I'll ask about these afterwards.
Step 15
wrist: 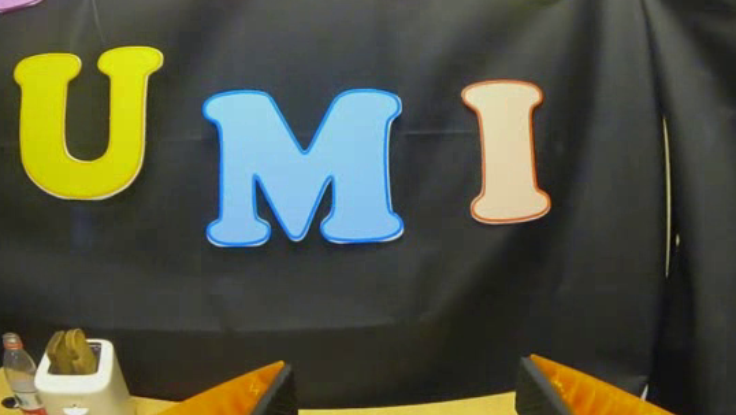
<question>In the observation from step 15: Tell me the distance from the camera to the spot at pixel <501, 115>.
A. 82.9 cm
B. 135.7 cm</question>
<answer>A</answer>
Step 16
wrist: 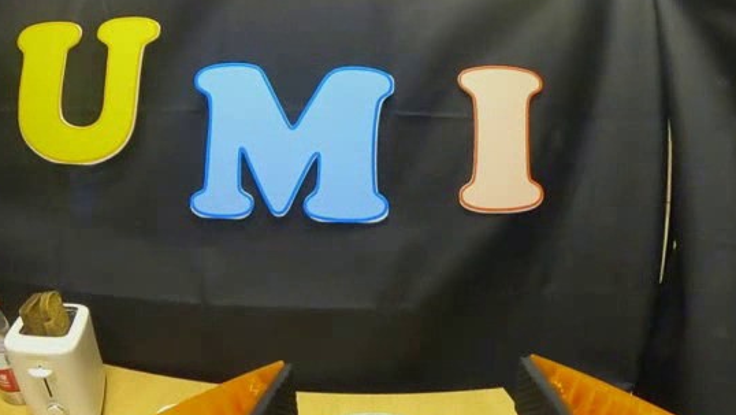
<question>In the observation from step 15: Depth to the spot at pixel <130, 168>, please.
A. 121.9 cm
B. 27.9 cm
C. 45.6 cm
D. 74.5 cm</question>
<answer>D</answer>
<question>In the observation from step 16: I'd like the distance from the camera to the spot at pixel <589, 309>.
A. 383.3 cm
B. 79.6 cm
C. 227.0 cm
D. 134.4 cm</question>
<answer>B</answer>
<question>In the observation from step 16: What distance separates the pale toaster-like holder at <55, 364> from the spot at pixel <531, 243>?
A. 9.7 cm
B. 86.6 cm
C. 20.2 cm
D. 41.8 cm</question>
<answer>B</answer>
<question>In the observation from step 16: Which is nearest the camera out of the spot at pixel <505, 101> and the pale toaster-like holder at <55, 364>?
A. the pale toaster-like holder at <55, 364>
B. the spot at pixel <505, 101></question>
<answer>A</answer>
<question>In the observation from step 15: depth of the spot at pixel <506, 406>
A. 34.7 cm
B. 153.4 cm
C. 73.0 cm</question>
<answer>C</answer>
